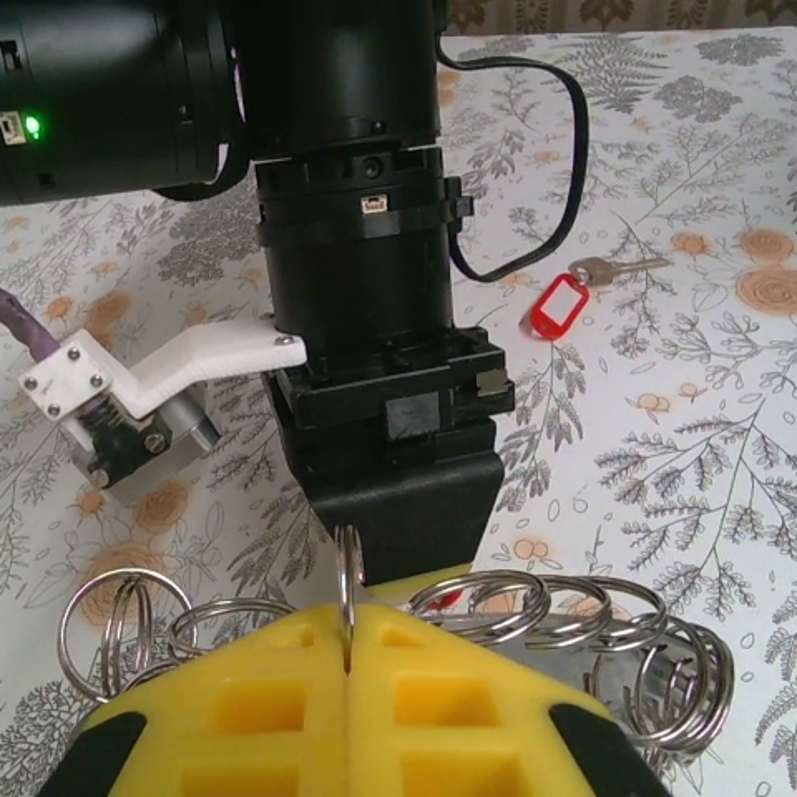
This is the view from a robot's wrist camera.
**Question:** Which side should the gripper move toward to increase its distance from the key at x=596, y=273?
**Answer:** Left.

**Question:** Should the robot shift its gripper right or left to make more space between the gripper and the red tag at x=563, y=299?
**Answer:** Left.

**Question:** fingertips past the key after moving the gripper 0.4 meters forward? Write 1 for yes and 0 for no.
**Answer:** 1

